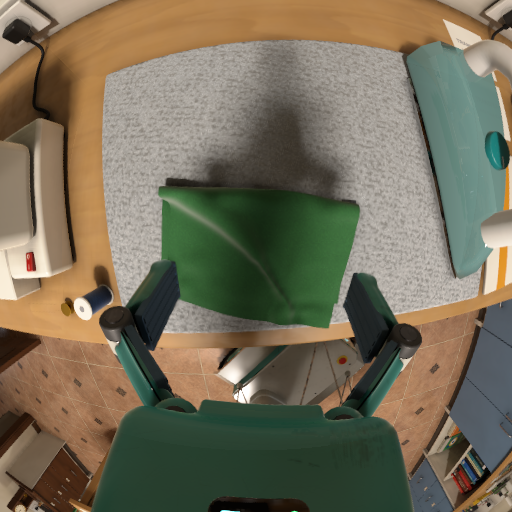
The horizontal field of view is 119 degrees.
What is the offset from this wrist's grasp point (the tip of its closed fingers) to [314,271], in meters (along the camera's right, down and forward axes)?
(0.057, 0.001, 0.120)

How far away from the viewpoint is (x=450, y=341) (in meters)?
1.145

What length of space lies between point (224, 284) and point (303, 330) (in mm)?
112

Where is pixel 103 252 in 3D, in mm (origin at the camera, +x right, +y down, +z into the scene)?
(-194, -4, 273)

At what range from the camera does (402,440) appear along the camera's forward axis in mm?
1337

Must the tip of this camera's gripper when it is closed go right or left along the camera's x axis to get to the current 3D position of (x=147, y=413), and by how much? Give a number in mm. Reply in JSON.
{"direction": "left", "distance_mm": 30}

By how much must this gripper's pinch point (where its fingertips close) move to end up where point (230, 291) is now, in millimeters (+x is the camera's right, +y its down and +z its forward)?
(-31, 22, 125)

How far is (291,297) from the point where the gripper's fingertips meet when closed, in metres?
0.132

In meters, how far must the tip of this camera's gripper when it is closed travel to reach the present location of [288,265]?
0.122

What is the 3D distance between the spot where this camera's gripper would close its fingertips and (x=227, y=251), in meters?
0.124

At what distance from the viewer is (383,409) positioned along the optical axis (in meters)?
1.249

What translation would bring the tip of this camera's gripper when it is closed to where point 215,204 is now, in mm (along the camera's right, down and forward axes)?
(-42, -64, 90)

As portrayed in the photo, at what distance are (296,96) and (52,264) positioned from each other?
33.8 cm

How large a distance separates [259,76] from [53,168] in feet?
0.887

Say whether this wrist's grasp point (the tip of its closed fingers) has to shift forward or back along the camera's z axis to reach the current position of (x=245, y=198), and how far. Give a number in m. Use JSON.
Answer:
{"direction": "forward", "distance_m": 0.096}

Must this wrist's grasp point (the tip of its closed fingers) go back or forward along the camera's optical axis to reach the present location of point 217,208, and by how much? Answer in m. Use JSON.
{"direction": "forward", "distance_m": 0.091}

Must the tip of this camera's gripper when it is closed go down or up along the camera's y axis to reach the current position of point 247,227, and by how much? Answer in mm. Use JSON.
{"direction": "up", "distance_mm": 43}

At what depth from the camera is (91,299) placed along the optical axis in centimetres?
24.1

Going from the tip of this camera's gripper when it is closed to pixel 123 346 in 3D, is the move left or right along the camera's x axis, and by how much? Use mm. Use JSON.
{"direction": "left", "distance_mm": 56}

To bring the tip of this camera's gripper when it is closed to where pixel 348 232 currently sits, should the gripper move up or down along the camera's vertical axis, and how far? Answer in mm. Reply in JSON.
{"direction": "up", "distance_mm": 40}
